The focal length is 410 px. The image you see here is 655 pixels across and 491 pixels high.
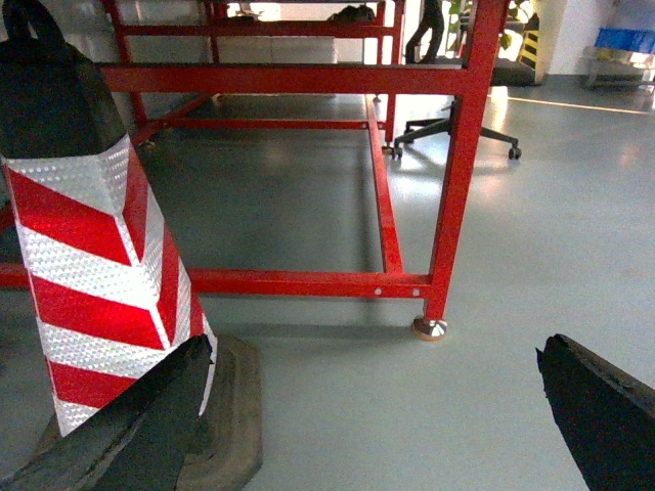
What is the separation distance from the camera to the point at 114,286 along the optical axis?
1.685ft

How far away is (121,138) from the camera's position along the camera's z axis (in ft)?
1.659

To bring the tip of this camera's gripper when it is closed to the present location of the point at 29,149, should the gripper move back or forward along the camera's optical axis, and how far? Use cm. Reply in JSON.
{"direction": "forward", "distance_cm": 33.5}

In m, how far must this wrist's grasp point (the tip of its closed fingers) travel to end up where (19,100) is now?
0.495

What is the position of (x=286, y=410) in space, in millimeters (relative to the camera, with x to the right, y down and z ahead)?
(-91, 293, 763)

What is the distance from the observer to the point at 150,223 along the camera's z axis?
56.0 centimetres

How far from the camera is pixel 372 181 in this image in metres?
1.763

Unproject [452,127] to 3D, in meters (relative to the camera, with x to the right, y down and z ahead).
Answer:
(0.203, -0.218, 0.703)

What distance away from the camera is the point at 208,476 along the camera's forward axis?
2.076ft

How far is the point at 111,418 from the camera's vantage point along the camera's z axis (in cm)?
6.9

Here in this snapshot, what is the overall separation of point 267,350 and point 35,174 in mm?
571

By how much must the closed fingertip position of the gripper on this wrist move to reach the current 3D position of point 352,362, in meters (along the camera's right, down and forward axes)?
(0.029, 0.209, 0.769)

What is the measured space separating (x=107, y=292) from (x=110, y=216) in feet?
0.335

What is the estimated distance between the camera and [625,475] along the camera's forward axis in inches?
2.98

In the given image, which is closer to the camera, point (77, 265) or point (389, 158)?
point (77, 265)

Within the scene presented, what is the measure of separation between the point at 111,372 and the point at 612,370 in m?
0.618

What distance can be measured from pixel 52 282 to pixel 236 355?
0.414 m

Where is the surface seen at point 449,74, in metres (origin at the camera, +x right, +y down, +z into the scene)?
(0.175, -0.275, 0.622)

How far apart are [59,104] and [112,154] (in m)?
0.070

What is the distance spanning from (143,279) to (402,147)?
6.111 ft

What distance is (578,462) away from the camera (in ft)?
0.287

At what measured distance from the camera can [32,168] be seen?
17.46 inches

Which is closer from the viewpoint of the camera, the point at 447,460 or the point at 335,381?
the point at 447,460

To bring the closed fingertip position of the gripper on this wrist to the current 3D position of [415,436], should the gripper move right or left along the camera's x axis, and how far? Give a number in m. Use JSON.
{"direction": "right", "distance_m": 0.133}

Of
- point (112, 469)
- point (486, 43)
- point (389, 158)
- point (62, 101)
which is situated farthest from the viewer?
point (389, 158)

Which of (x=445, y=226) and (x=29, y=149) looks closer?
(x=29, y=149)

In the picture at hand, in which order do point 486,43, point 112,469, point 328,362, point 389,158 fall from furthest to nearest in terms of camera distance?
point 389,158, point 328,362, point 486,43, point 112,469
